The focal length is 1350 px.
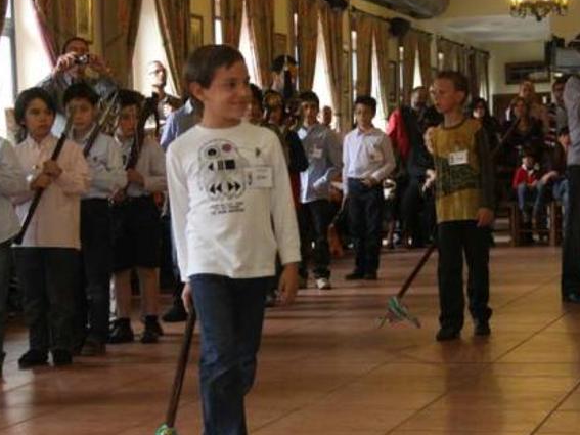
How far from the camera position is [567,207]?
328 inches

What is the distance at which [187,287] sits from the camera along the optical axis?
413cm

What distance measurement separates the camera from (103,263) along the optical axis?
274 inches

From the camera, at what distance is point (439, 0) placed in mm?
22214

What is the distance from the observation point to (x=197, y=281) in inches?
159

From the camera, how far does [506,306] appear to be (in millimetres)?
8477

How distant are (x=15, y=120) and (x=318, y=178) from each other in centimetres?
430

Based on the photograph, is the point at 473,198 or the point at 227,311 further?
the point at 473,198

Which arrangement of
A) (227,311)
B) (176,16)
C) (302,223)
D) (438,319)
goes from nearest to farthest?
(227,311) → (438,319) → (302,223) → (176,16)

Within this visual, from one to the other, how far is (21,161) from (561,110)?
6720 mm

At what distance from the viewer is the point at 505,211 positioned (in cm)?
1751

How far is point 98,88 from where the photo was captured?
24.9 ft

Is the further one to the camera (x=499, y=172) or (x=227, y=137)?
(x=499, y=172)

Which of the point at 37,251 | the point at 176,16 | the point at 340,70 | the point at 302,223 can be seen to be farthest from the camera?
the point at 340,70

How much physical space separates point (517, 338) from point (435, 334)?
478 millimetres

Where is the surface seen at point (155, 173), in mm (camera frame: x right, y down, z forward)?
(-741, -243, 7464)

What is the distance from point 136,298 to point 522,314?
10.4ft

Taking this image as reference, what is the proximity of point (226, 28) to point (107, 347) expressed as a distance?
342 inches

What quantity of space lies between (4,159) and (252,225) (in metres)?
2.54

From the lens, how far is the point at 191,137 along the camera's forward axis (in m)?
4.08

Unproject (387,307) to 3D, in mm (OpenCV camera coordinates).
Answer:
(604, 559, 8372)

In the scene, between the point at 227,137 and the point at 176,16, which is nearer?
the point at 227,137

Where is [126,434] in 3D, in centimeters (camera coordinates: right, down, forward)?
(-58, 77, 479)
